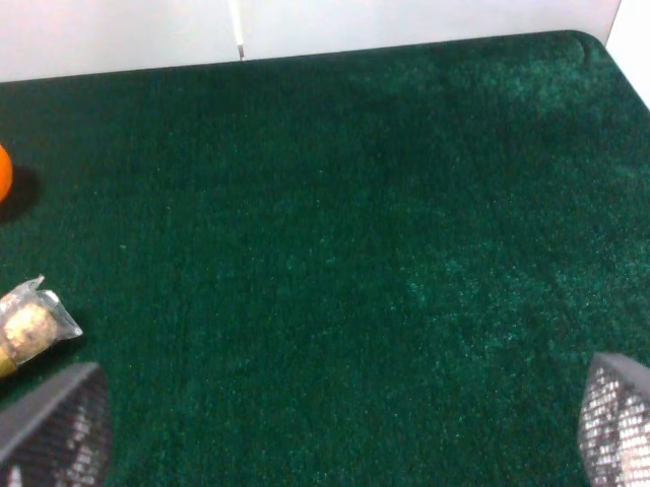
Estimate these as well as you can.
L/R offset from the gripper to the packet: left by 20 cm
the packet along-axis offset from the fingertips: 27 cm
